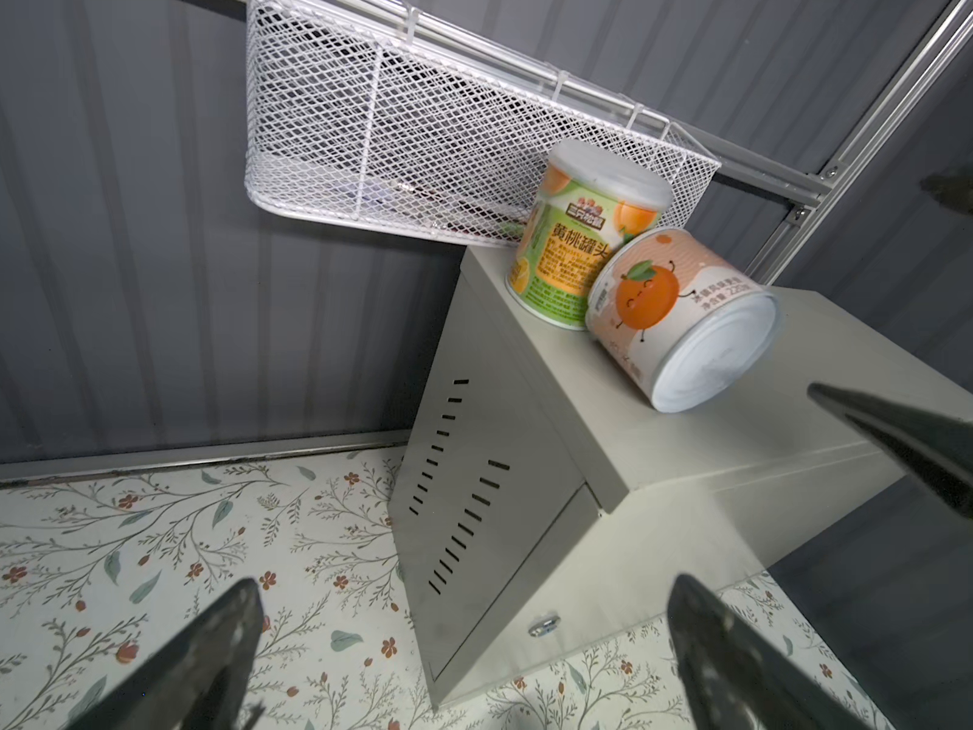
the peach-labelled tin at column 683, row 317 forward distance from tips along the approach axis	4.6 in
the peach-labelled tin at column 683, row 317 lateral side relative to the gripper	right
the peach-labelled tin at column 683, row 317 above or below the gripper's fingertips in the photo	above
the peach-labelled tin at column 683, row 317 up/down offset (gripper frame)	0.8 in up
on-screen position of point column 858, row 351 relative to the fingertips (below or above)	above
